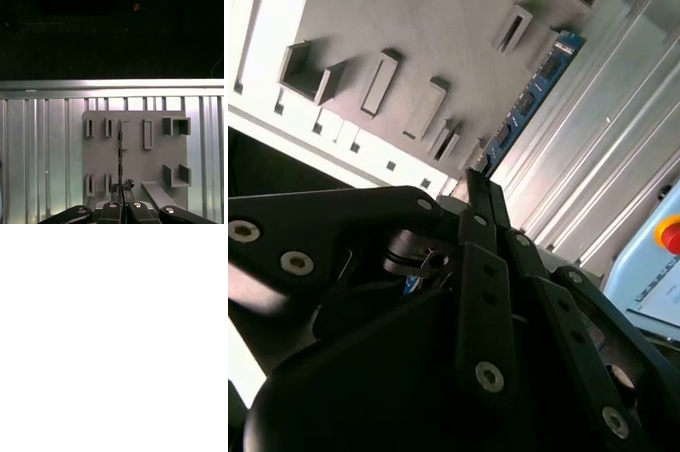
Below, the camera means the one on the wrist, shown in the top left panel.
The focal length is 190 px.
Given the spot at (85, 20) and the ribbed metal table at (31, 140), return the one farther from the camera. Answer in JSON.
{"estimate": "spot at (85, 20)"}

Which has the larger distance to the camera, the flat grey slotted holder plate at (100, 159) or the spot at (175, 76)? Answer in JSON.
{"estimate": "spot at (175, 76)"}

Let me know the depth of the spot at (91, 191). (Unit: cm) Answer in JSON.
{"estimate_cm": 34.1}

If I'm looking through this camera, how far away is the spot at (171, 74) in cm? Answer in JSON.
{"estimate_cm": 120.8}

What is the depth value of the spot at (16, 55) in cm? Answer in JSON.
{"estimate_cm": 113.2}

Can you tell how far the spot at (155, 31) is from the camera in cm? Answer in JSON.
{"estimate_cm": 121.2}

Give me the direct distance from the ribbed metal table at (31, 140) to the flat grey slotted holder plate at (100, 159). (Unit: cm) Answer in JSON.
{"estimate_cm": 14.3}

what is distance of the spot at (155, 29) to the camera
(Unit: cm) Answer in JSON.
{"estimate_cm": 121.3}

